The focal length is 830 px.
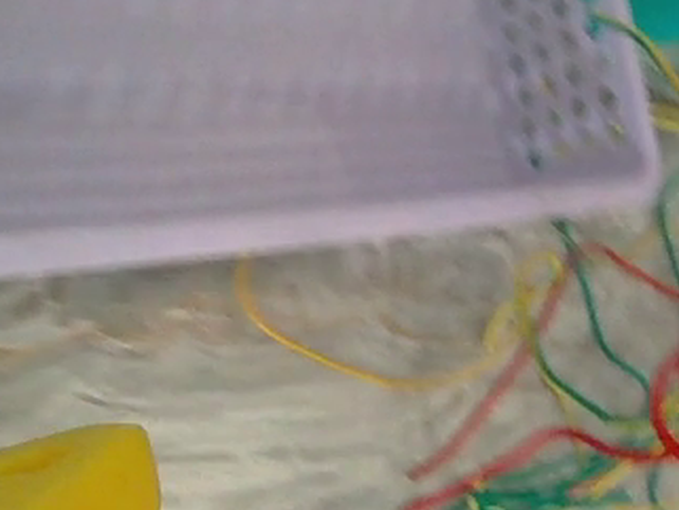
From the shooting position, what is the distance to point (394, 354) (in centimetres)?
33.3

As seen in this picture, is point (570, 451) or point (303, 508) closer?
point (303, 508)

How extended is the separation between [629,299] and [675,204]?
2.66 inches

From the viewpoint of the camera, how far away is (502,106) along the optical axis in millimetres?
365

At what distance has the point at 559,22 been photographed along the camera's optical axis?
1.084 feet

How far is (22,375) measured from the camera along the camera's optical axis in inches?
10.73

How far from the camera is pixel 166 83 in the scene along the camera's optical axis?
0.30 meters

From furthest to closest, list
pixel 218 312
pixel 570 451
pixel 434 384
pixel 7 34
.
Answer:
pixel 570 451
pixel 434 384
pixel 218 312
pixel 7 34

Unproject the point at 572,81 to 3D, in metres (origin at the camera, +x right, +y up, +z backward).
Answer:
(0.096, 0.071, -0.329)

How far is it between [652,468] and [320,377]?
18.0 cm

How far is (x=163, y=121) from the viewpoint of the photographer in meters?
0.30

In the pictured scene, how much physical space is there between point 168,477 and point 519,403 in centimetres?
14.9

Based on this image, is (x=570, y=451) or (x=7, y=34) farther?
(x=570, y=451)

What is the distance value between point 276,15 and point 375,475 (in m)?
0.18

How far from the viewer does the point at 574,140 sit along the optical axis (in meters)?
0.33

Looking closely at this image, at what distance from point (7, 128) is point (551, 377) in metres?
0.24

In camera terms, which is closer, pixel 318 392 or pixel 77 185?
pixel 77 185

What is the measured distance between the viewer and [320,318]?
321mm

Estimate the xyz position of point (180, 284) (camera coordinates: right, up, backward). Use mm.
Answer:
(-53, -9, -298)

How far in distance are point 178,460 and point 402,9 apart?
0.20 m

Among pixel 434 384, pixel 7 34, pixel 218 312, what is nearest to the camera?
pixel 7 34

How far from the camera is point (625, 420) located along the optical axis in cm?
38.6

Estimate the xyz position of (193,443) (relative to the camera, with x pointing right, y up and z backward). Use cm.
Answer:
(-4.7, -6.1, -29.3)
